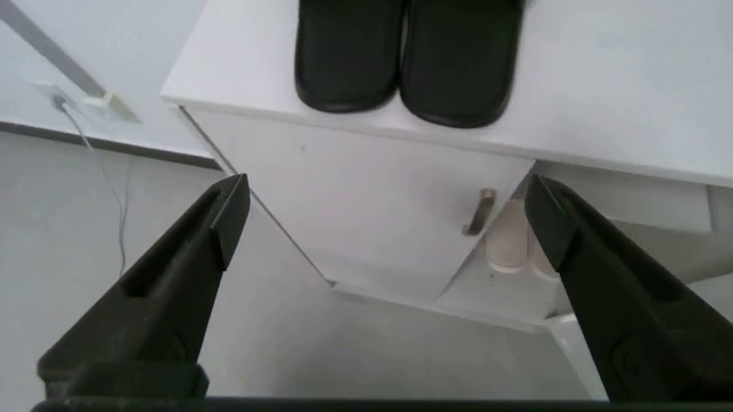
- Let me know the depth of the point at x=605, y=104.
- 290 mm
- Straight-line distance, the point at x=605, y=80 to the point at x=267, y=234?
- 970 mm
- Which is at a greater distance from the camera, the point at x=267, y=234 or the point at x=605, y=80?
- the point at x=267, y=234
- Say the depth of the point at x=523, y=32.
- 329 mm
